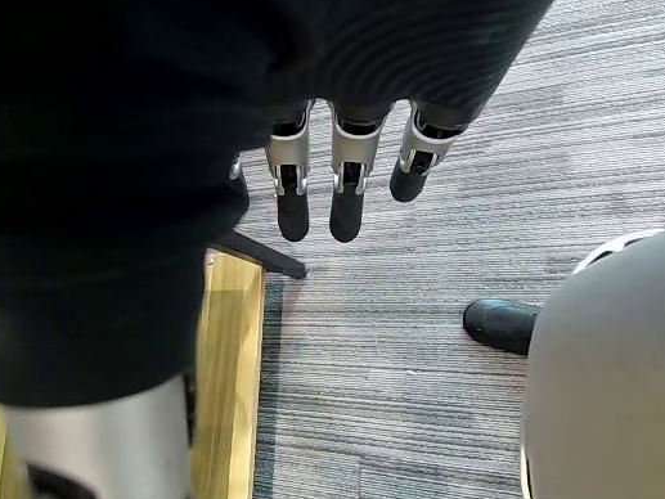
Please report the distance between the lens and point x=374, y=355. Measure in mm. Approx. 567 mm.
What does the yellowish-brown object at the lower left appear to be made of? Wood
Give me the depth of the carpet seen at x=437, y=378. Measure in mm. Approx. 531 mm.
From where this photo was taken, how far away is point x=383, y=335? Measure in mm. Approx. 568 mm.
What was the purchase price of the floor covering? The price of the floor covering cannot be determined from the photo.
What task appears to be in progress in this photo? No specific task is evident, as the robotic hand appears to be held above the floor without grasping anything visible.
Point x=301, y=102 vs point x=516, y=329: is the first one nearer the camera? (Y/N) Y.
